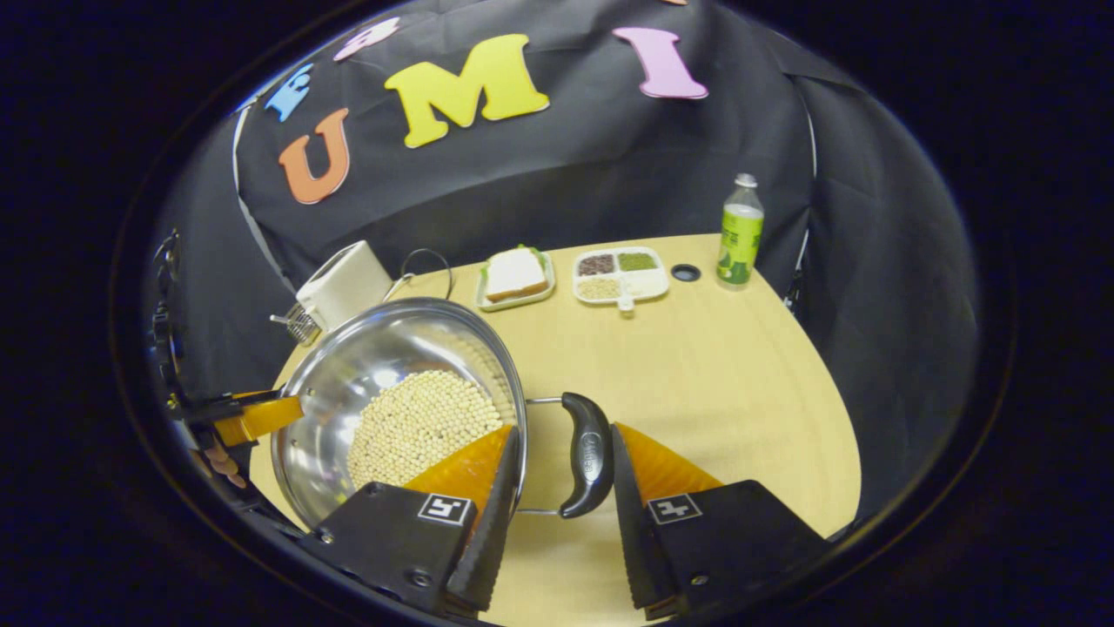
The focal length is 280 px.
**Question:** Would you say the sandwich near x=516, y=279 is wider than 0.06 m?
**Answer:** yes

**Question:** Which object lies further away from the lens, the sandwich near x=516, y=279 or the green bottle near x=744, y=214? Use a full sentence.
**Answer:** Of the sandwich near x=516, y=279 and the green bottle near x=744, y=214, the more remote from the camera is the sandwich.

**Question:** Checking: how far is the small divided dish near x=620, y=277 from my camera right now? Roughly is fine. Use a full sentence.
**Answer:** The z-distance from the camera to the small divided dish near x=620, y=277 is 0.48 m.

